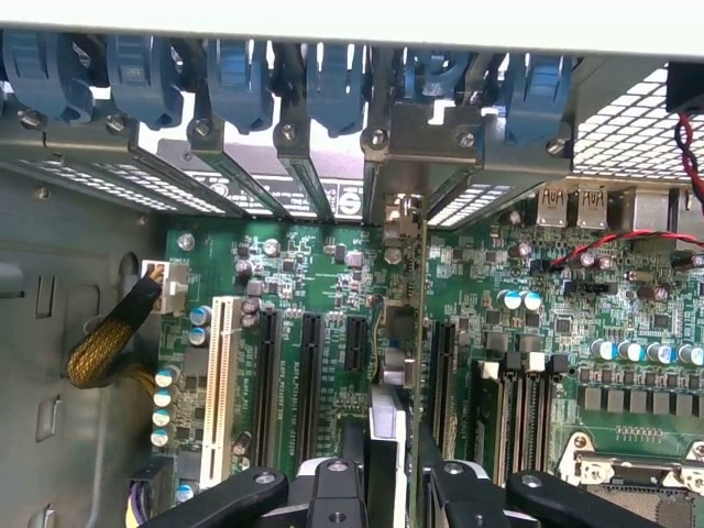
Checking the point at (452, 380) against the point at (40, 70), the farther from the camera turns out to be the point at (452, 380).
The segment joining the blue latches at (243, 77) and the point at (194, 374) has a length of 15.9 cm.
The 3D distance between the point at (452, 380) and the motherboard at (309, 265) comes to 8.6 cm.
Of the point at (30, 476) and the motherboard at (309, 265), the more distant from the viewpoint is the motherboard at (309, 265).
Seen from the camera, the blue latches at (243, 77) lies at a depth of 8.5 cm.
Given the point at (580, 198) and the point at (441, 98), the farther one from the lens is the point at (580, 198).
